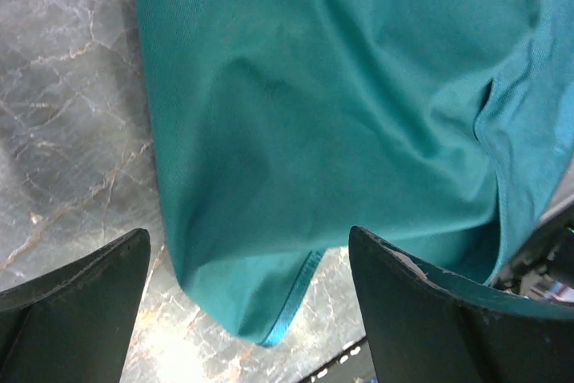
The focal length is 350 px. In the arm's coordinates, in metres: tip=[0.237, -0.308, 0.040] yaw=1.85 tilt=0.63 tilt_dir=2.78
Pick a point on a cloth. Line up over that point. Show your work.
Cloth: pixel (318, 96)
Going straight down, the gripper lands at: (236, 224)
Offset right in the image: about 0.050 m
Offset up in the image: about 0.053 m
Image right, in the arm's axes = (cos(yaw), sin(yaw)) = (cos(1.85), sin(1.85)) = (-0.276, 0.961)
Image up, in the arm's axes = (-sin(yaw), cos(yaw)) = (-0.961, -0.276)
Move = offset right * image right + offset up * image up = 0.050 * (-0.276, 0.961) + 0.053 * (-0.961, -0.276) = (-0.065, 0.033) m
Goal = tip + move = (0.237, -0.308) + (-0.065, 0.033) = (0.172, -0.275) m
Distance to move = sqrt((-0.065)^2 + 0.033^2) = 0.073 m
Already lined up (within 0.02 m)? 0.073 >= 0.02, so no
